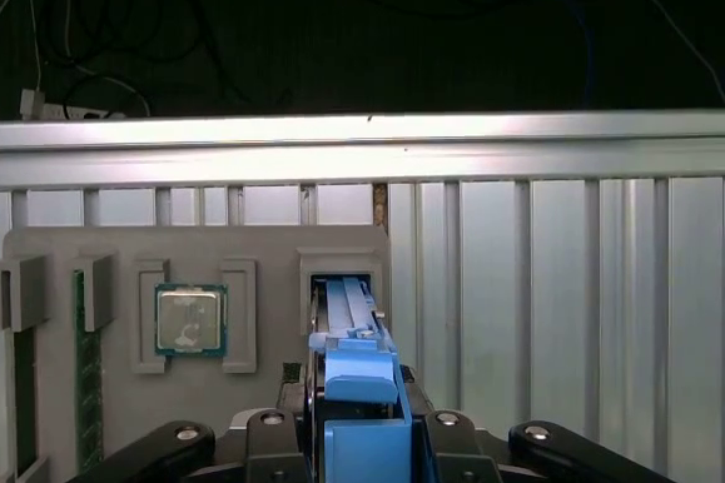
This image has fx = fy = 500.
- the small square chip depth estimate: 25.4 cm.
- the small square chip width (real): 3.5 cm.
